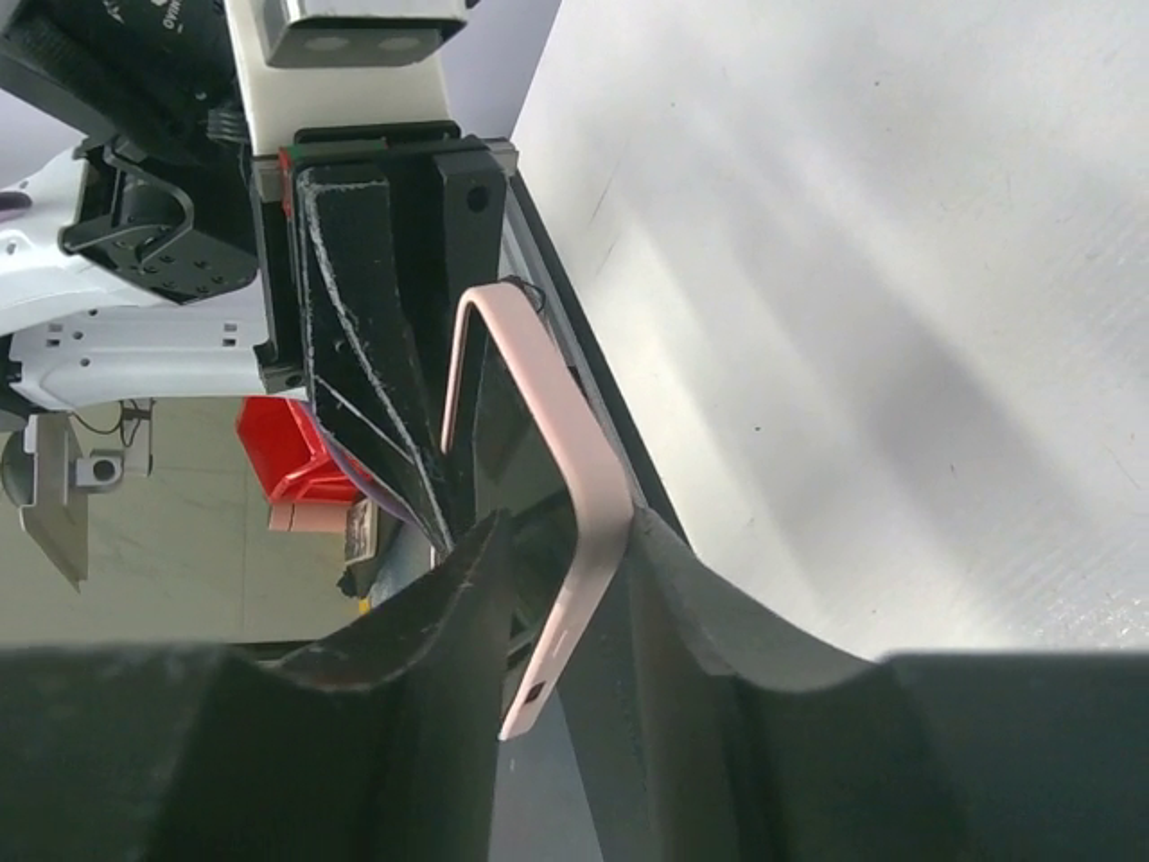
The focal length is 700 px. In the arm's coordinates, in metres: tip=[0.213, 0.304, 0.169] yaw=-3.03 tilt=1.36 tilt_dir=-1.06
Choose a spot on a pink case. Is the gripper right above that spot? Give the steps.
Pink case: at (593, 471)
Where the gripper would land: (570, 523)
Offset right in the image ≈ 0.011 m
Offset up in the image ≈ 0.010 m
Image right, in the arm's axes = (cos(yaw), sin(yaw)) = (cos(-3.03), sin(-3.03)) = (-0.994, -0.111)
Image up, in the arm's axes = (-sin(yaw), cos(yaw)) = (0.111, -0.994)
Move = offset right · image right + offset up · image up = 0.011 · (-0.994, -0.111) + 0.010 · (0.111, -0.994) = (-0.010, -0.011) m
Target = tip + move = (0.213, 0.304) + (-0.010, -0.011) = (0.203, 0.293) m
Length of the move = √((-0.010)² + (-0.011)²) = 0.015 m
Lined up (within 0.02 m)? 0.015 < 0.02, so yes
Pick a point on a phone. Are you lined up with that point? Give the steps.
Phone: at (528, 453)
Where the gripper would land: (570, 523)
Offset right in the image ≈ -0.009 m
Offset up in the image ≈ 0.017 m
Image right, in the arm's axes = (cos(yaw), sin(yaw)) = (cos(-3.03), sin(-3.03)) = (-0.994, -0.111)
Image up, in the arm's axes = (-sin(yaw), cos(yaw)) = (0.111, -0.994)
Move = offset right · image right + offset up · image up = -0.009 · (-0.994, -0.111) + 0.017 · (0.111, -0.994) = (0.011, -0.016) m
Target = tip + move = (0.213, 0.304) + (0.011, -0.016) = (0.224, 0.288) m
Length of the move = √(0.011² + (-0.016)²) = 0.019 m
Lined up (within 0.02 m)? 0.019 < 0.02, so yes
